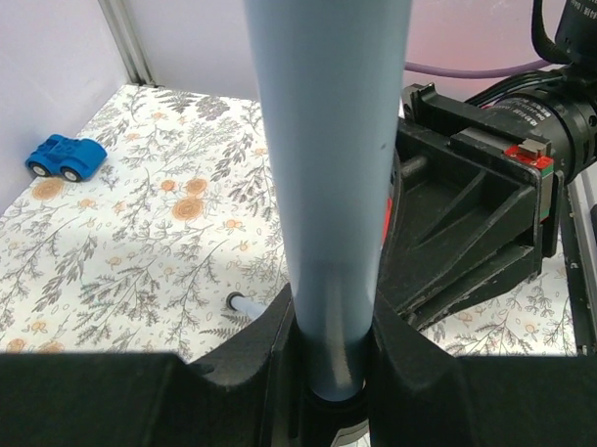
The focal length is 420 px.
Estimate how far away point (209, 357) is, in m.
0.081
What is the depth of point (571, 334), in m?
0.436
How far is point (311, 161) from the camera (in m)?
0.066
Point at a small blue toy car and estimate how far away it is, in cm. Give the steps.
Pixel: (66, 156)
Opposite edges: (33, 153), (99, 163)
Apparent size = sqrt((99 - 33)**2 + (163 - 153)**2) = 67 px
Physical size ~ 9.2 cm
Distance from the camera = focal length * physical size / apparent size = 420 * 9.2 / 67 = 57.7 cm
